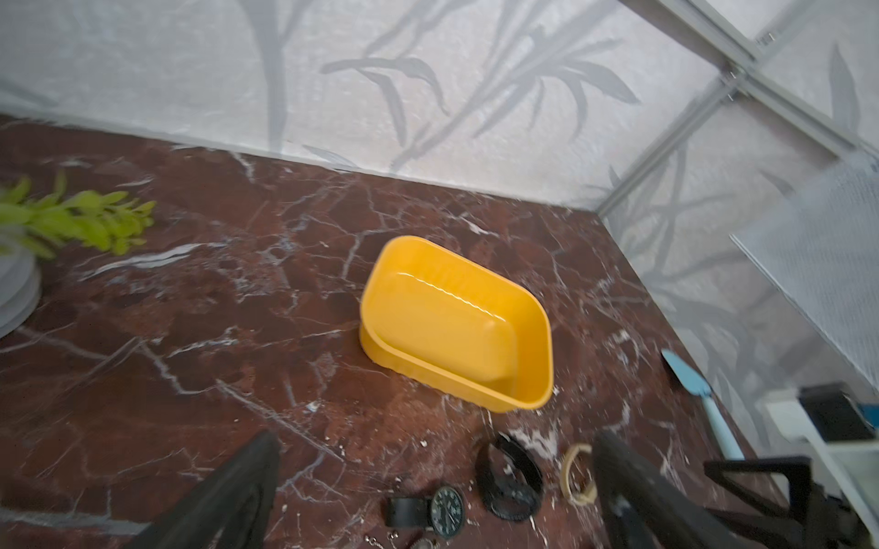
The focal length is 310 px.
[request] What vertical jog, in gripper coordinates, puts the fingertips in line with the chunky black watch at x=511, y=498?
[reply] down: 9.1 inches
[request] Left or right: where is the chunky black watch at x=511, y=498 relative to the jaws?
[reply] right
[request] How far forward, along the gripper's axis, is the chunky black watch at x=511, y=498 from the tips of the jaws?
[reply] 4.4 inches
